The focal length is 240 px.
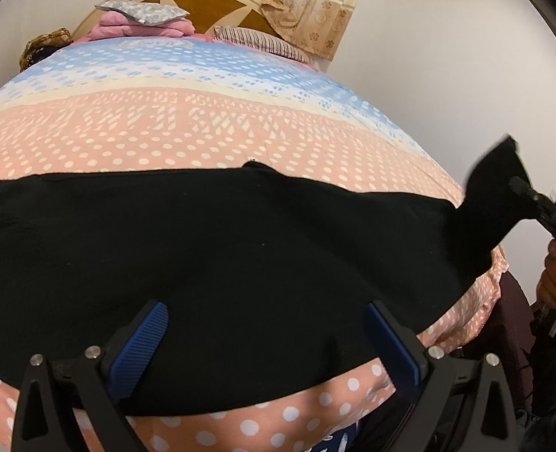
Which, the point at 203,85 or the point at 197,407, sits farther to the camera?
the point at 203,85

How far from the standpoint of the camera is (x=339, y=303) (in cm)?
15.1

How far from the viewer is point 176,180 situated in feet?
0.54

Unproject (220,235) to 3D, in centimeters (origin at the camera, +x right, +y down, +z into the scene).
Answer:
(-3.8, 0.6, 15.1)

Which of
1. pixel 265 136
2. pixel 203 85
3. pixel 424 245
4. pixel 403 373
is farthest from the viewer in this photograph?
pixel 203 85

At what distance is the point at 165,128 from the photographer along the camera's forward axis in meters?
0.22

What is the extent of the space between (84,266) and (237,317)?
0.310 ft

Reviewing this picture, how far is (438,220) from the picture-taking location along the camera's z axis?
28.6 cm

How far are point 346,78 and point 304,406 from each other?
242.1cm

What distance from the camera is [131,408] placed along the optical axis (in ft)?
0.22

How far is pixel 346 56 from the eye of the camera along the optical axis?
65.94 inches

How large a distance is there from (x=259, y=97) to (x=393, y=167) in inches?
11.05

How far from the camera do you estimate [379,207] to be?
23.7 centimetres

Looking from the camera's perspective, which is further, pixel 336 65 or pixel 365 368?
pixel 336 65

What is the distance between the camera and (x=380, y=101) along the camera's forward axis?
1720 millimetres

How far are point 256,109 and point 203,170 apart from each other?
22.1cm

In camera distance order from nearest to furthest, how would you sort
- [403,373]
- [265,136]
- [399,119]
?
1. [403,373]
2. [265,136]
3. [399,119]

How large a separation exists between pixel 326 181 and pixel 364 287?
132 millimetres

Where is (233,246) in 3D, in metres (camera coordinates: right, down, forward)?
(-0.028, 0.013, 0.149)

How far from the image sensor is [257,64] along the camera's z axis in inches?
27.19

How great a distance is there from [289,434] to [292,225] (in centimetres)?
14.7

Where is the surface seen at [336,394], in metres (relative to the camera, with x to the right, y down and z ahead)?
(0.038, 0.103, 0.115)

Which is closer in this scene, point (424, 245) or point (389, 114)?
point (424, 245)
